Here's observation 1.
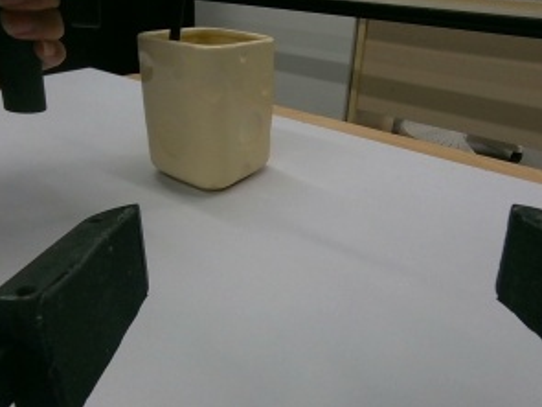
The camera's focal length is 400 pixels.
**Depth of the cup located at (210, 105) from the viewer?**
0.274 m

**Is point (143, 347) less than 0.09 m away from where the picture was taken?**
no

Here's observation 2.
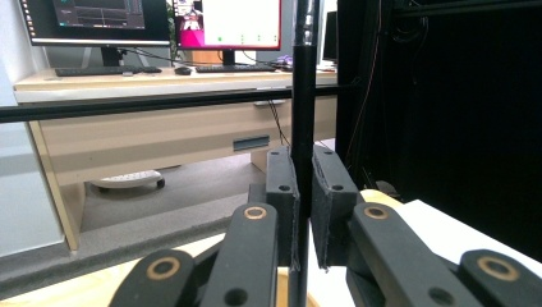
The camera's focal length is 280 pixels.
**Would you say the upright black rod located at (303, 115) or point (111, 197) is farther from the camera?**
point (111, 197)

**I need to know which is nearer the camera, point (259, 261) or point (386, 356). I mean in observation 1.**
point (386, 356)

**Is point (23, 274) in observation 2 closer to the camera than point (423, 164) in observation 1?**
no

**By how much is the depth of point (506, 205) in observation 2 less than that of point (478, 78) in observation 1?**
0.201 m

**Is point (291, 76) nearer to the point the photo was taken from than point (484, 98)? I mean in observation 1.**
no

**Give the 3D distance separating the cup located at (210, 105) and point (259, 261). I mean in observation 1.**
0.111 m

